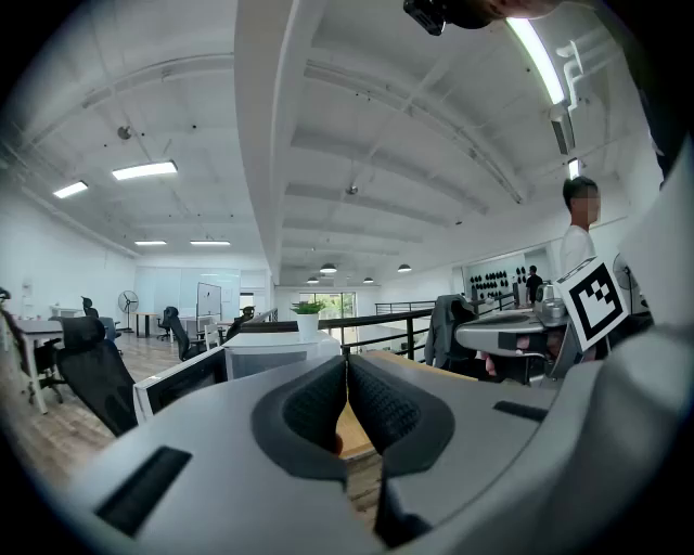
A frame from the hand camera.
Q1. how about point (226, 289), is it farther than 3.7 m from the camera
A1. Yes.

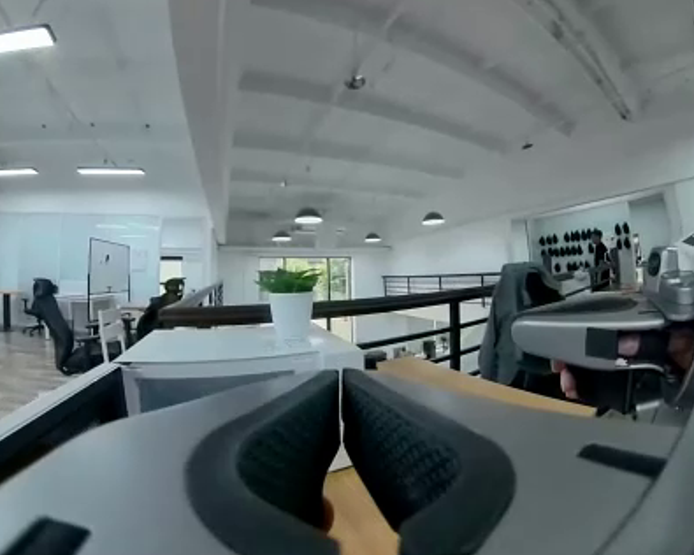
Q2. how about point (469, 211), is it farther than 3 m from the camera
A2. Yes.

